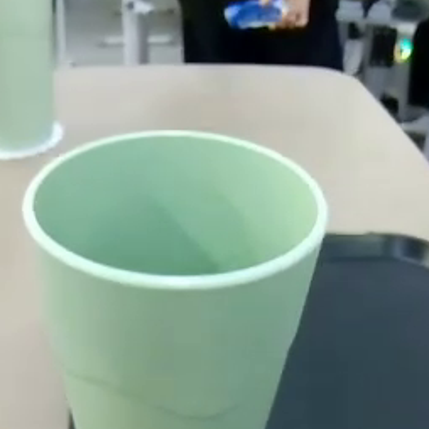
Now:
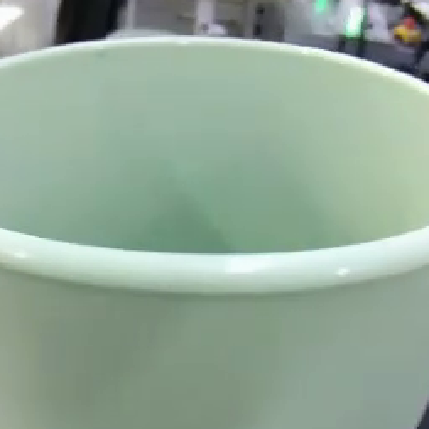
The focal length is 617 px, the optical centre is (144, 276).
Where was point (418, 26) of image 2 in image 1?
out of view
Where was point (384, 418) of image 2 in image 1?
on the gripper
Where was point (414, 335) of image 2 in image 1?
on the gripper
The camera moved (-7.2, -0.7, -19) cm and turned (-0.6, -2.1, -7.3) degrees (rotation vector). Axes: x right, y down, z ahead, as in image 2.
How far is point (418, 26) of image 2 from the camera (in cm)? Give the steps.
In image 1: out of view, so can't triangulate
Estimated depth ≈ 201.5 cm
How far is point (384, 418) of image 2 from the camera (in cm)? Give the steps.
In image 1: it moves with the camera, so can't triangulate
Estimated depth ≈ 6.4 cm
